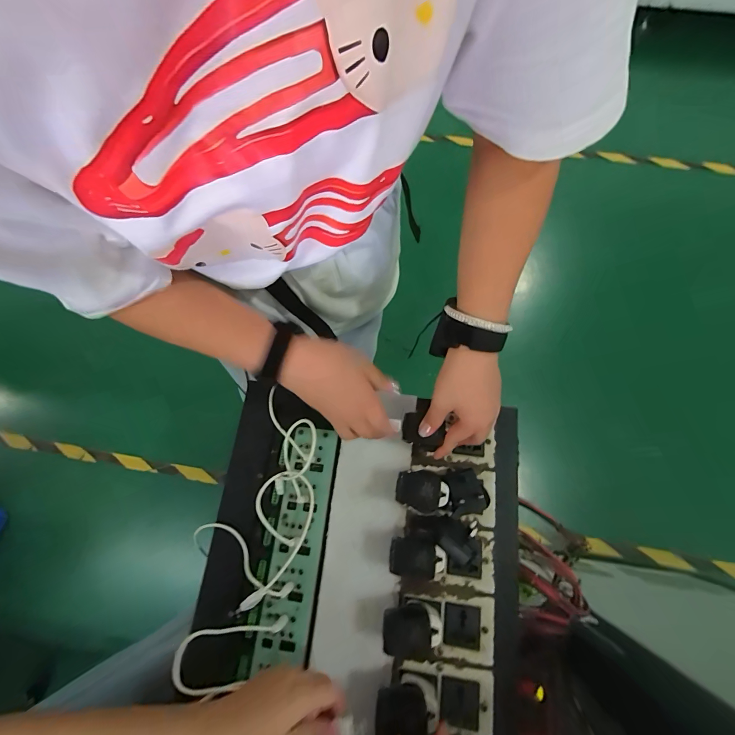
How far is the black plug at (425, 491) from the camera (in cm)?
39.0
